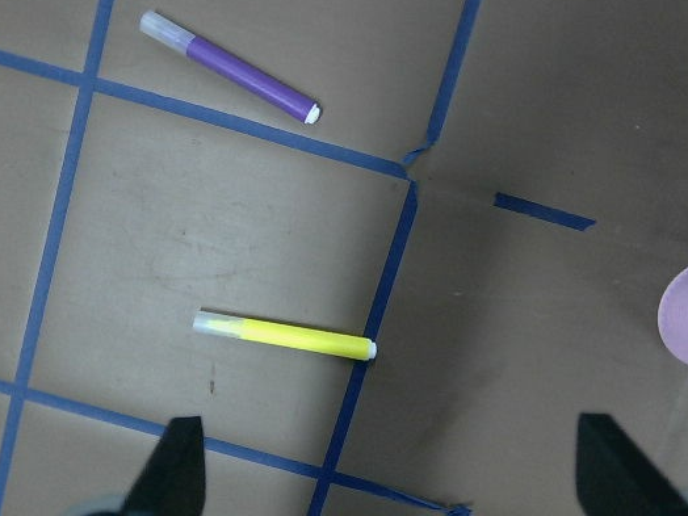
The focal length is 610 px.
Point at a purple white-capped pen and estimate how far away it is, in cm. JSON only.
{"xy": [198, 49], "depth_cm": 41.0}
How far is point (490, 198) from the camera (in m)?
0.433
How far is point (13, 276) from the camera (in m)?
0.443
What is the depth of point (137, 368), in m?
0.453
